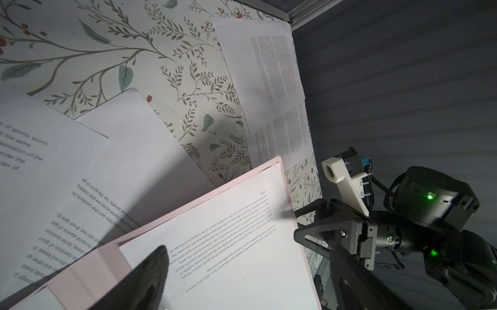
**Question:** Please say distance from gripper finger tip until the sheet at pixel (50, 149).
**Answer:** Roughly 20.2 centimetres.

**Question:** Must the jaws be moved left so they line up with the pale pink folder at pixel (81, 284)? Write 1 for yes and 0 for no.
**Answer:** 1

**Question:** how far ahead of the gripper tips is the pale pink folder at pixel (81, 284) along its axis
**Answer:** Roughly 3.9 centimetres.

